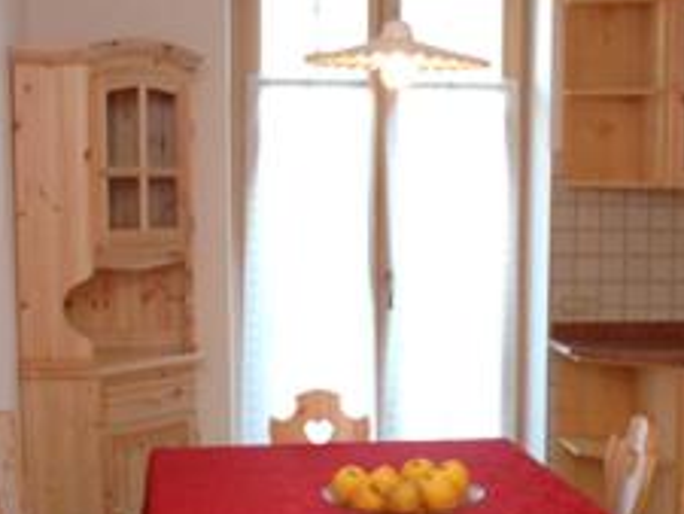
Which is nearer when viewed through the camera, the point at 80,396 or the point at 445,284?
the point at 80,396

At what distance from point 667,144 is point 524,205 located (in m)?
0.86

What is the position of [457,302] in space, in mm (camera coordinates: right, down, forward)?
(482, 190, 5703)

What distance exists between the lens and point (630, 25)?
5352mm

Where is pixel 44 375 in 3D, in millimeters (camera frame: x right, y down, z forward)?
(-959, 390, 4562)

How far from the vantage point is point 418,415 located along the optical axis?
18.7 feet

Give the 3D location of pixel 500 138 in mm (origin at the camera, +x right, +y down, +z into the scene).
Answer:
(656, -488, 5700)

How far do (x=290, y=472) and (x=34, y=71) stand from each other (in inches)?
72.0

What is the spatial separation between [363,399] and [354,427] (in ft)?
4.93

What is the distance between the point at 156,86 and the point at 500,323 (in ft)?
5.86

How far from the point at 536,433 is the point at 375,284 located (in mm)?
903

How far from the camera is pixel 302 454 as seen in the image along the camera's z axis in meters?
3.60

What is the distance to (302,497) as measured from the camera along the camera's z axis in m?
3.12

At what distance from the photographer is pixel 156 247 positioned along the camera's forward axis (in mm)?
4886

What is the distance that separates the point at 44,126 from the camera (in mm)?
4564

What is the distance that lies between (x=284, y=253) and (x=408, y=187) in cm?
58

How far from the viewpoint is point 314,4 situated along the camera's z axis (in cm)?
566

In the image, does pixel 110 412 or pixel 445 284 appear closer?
pixel 110 412

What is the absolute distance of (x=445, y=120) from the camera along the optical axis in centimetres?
568

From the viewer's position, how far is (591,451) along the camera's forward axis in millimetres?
5154
